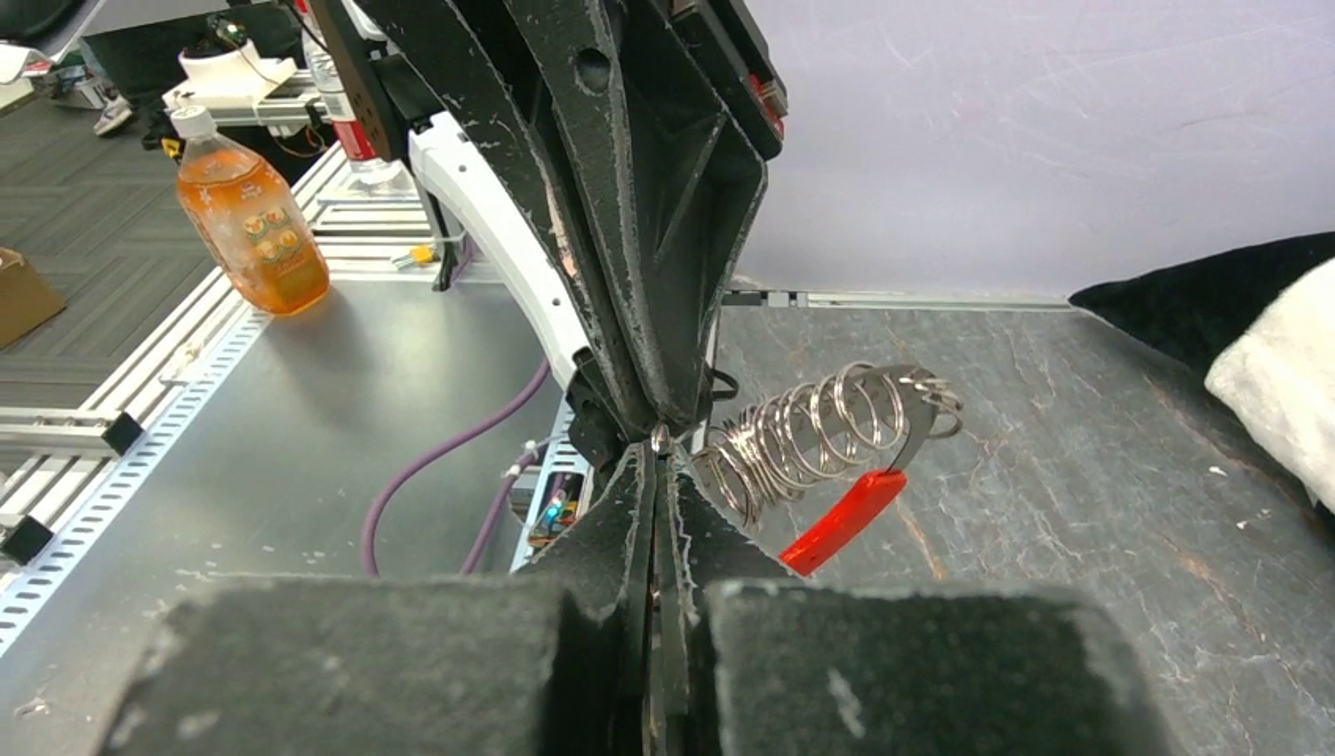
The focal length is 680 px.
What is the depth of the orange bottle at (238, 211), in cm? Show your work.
Physical span: about 9.2 cm
Edge pixels: (200, 235), (285, 182)
Span in pixels = sqrt((285 - 200)^2 + (235 - 182)^2) = 100 px
Depth = focal length * physical span / span in pixels = 680 * 9.2 / 100 = 62.6 cm
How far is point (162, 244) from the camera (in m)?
2.341
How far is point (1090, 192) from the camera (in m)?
0.636
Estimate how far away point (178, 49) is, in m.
1.054
